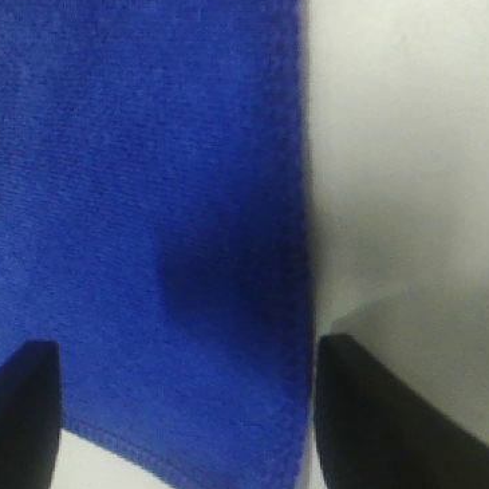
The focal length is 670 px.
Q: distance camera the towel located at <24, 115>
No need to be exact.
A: 5 inches
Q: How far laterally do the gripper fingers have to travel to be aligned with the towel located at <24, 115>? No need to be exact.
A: left: 1 inch
